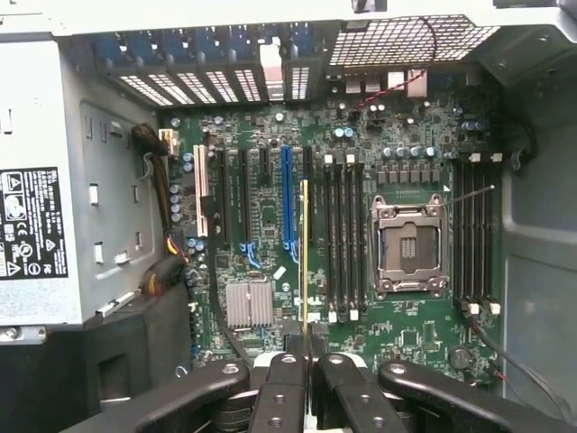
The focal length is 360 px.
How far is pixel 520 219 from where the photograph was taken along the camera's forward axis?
322 mm

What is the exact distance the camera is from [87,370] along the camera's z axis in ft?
0.68

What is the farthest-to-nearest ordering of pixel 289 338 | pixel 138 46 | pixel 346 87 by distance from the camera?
1. pixel 346 87
2. pixel 138 46
3. pixel 289 338

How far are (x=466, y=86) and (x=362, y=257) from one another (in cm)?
18.5

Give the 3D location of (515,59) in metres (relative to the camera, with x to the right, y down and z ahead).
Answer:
(0.165, -0.117, 0.255)

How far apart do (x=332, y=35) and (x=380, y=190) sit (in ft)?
0.51

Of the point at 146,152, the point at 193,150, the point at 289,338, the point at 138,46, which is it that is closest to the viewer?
the point at 289,338

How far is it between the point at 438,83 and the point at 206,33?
0.22 m

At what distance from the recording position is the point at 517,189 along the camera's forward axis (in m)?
0.33

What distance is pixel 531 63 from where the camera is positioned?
0.809ft

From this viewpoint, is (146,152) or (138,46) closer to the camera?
(138,46)

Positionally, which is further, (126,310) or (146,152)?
(146,152)

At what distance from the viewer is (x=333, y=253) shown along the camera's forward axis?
34.6 centimetres

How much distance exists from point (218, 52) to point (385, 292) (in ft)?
0.85

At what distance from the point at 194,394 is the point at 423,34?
0.26 m

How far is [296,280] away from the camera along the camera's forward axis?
351 millimetres

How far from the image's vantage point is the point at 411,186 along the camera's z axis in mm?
342

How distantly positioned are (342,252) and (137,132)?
8.25 inches

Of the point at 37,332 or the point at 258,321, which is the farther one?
the point at 258,321

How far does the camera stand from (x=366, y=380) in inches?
3.94

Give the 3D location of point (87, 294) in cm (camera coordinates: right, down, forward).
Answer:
(-12.2, 4.5, 21.6)

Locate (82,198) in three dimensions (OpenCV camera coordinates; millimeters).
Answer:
(-125, -14, 215)

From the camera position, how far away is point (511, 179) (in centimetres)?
33.4
